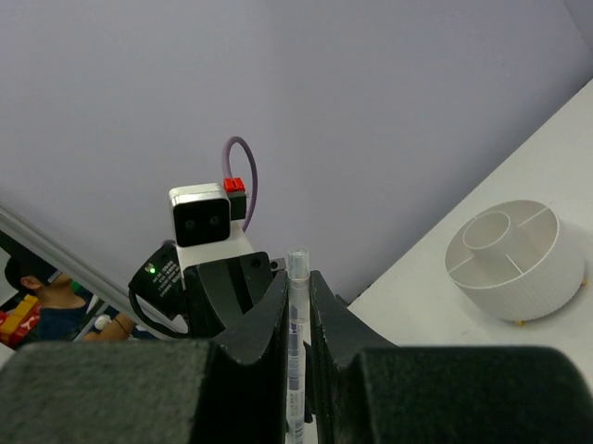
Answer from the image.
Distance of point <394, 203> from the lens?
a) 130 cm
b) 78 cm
b
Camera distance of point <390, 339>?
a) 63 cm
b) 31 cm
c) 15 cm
a
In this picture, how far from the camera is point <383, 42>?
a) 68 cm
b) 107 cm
a
